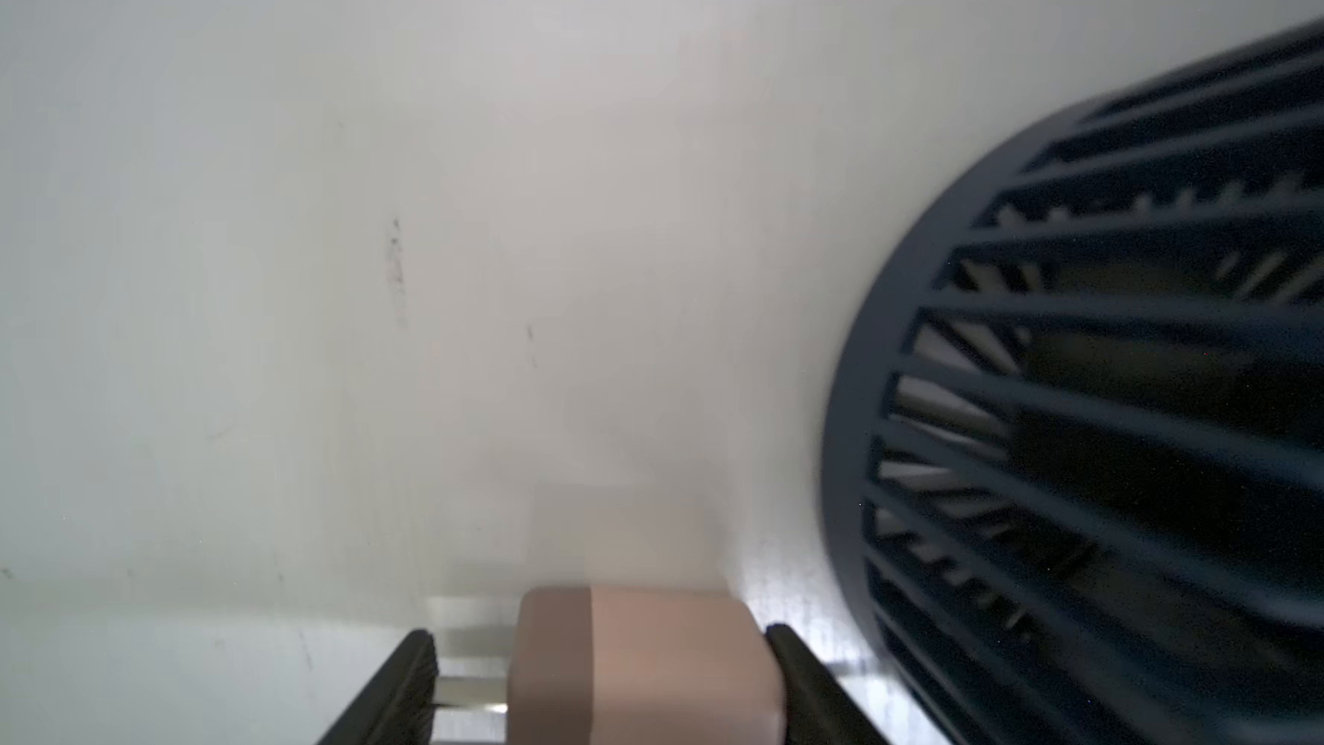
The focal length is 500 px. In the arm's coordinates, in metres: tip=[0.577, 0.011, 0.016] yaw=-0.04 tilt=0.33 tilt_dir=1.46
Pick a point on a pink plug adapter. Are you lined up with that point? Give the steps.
Pink plug adapter: at (666, 708)
Going straight down, the gripper lands at: (599, 654)
Offset right in the picture ≈ 0.009 m
Offset up in the picture ≈ 0.008 m (as if seen from straight overhead; perspective puts the point's pixel below the landing spot)
Picture right, in the arm's axes = (cos(yaw), sin(yaw)) = (cos(-0.04), sin(-0.04)) = (0.999, -0.040)
Picture up, in the arm's axes = (-sin(yaw), cos(yaw)) = (0.040, 0.999)
Move = offset right × picture right + offset up × picture up = 0.009 × (0.999, -0.040) + 0.008 × (0.040, 0.999) = (0.009, 0.008) m
New position = tip + move = (0.577, 0.011) + (0.009, 0.008) = (0.586, 0.019) m
Distance to move = √(0.009² + 0.008²) = 0.012 m
Lined up (within 0.02 m)? 0.012 < 0.02, so yes
